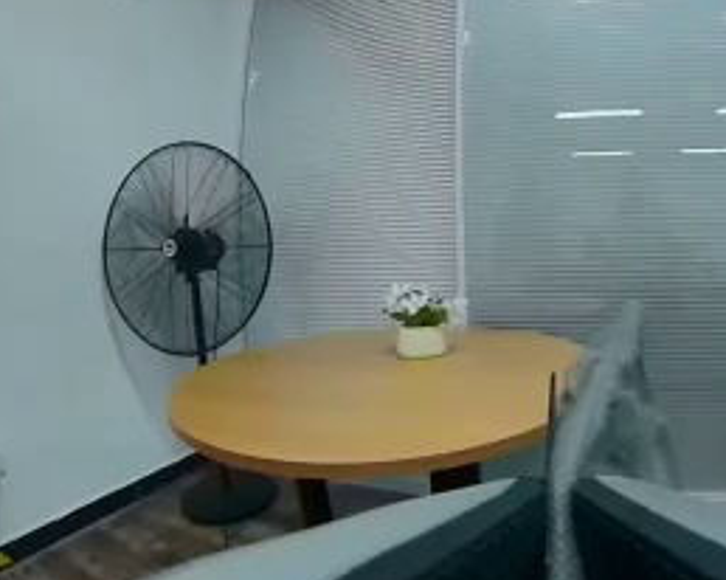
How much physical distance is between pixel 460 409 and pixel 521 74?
123.7 centimetres

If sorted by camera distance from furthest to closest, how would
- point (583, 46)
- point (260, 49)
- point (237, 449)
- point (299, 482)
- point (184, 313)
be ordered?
1. point (260, 49)
2. point (184, 313)
3. point (583, 46)
4. point (299, 482)
5. point (237, 449)

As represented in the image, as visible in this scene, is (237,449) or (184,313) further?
(184,313)

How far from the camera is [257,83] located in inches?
78.55

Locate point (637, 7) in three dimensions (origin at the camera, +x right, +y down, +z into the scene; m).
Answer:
(0.875, -1.038, 1.104)

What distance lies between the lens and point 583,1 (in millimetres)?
1206

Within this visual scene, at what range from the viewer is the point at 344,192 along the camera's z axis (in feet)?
5.786

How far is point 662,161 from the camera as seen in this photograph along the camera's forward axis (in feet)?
3.664

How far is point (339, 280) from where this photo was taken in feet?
5.927

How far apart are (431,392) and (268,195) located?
1.427 m

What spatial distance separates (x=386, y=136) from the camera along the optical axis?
1.647 m

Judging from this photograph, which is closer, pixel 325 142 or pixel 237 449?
pixel 237 449

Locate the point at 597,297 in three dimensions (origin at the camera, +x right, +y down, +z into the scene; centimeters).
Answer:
(77.3, 3.0, 127.8)

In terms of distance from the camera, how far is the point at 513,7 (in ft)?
4.415

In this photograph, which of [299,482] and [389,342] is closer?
[299,482]

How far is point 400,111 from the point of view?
160.9cm

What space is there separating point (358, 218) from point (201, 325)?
0.754 m

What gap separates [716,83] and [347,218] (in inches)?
58.46

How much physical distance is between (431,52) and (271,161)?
84.6cm

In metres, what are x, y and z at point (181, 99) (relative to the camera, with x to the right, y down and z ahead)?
(-0.870, -0.825, 1.956)

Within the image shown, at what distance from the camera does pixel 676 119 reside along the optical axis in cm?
107.6

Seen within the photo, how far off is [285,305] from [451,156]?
96.0cm

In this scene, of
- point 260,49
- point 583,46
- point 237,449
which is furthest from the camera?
point 260,49
